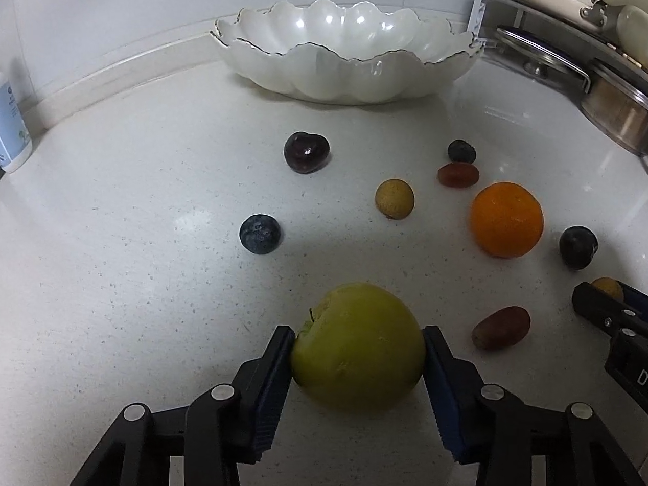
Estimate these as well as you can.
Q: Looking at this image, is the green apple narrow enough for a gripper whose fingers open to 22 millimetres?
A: No.
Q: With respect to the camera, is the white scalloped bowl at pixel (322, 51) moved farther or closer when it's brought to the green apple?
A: Closer.
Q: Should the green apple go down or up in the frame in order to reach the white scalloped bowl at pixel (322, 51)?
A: Up.
